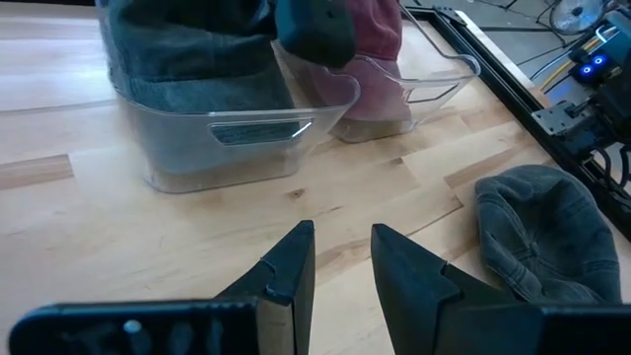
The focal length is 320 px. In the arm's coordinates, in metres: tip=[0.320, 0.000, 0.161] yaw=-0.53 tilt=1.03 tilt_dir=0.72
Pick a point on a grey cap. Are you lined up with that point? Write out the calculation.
Grey cap: pixel (187, 54)
Where the gripper would land if lowered straight down: (227, 324)
Offset right in the image ≈ -0.080 m
Offset up in the image ≈ 0.196 m
Image right, in the arm's axes = (cos(yaw), sin(yaw)) = (cos(-0.53), sin(-0.53)) = (0.863, -0.506)
Image up, in the arm's axes = (-sin(yaw), cos(yaw)) = (0.506, 0.863)
Move = offset right · image right + offset up · image up = -0.080 · (0.863, -0.506) + 0.196 · (0.506, 0.863) = (0.030, 0.210) m
Target = tip + move = (0.320, 0.000) + (0.030, 0.210) = (0.350, 0.210) m
Length of the move = √(0.030² + 0.210²) = 0.212 m
Lined up (within 0.02 m)? 0.212 ≥ 0.02, so no
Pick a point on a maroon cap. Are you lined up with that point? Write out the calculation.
Maroon cap: pixel (380, 39)
Where the gripper would land if lowered straight down: (227, 324)
Offset right in the image ≈ 0.097 m
Offset up in the image ≈ 0.281 m
Image right, in the arm's axes = (cos(yaw), sin(yaw)) = (cos(-0.53), sin(-0.53)) = (0.863, -0.506)
Image up, in the arm's axes = (-sin(yaw), cos(yaw)) = (0.506, 0.863)
Move = offset right · image right + offset up · image up = 0.097 · (0.863, -0.506) + 0.281 · (0.506, 0.863) = (0.226, 0.193) m
Target = tip + move = (0.320, 0.000) + (0.226, 0.193) = (0.546, 0.193) m
Length of the move = √(0.226² + 0.193²) = 0.297 m
Lined up (within 0.02 m)? 0.297 ≥ 0.02, so no
